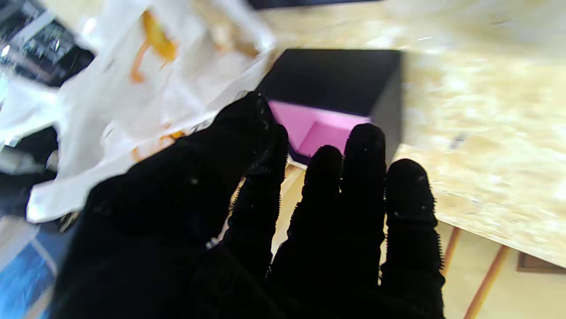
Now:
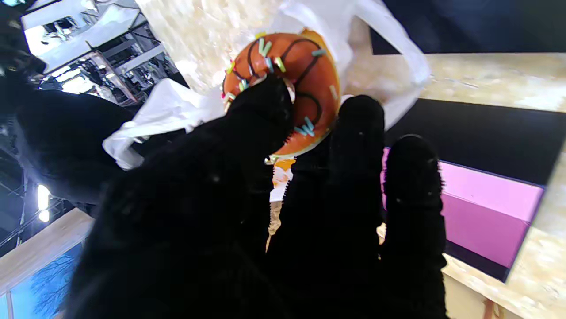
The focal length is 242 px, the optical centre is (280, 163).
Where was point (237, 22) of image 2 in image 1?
out of view
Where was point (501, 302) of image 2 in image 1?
hidden
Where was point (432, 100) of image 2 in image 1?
[308, 49]
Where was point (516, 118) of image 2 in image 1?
[364, 59]
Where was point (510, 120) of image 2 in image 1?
[360, 62]
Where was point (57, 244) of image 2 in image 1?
[5, 250]
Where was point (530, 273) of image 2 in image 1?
hidden
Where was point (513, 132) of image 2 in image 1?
[360, 73]
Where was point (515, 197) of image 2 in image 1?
hidden
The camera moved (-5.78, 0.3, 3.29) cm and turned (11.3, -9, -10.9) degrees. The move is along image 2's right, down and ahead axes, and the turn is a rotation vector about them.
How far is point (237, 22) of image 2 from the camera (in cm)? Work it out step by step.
In image 1: out of view, so can't triangulate
Estimated depth ≈ 37.7 cm
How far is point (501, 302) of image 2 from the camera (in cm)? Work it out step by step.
In image 1: hidden, so can't triangulate
Estimated depth ≈ 35.0 cm
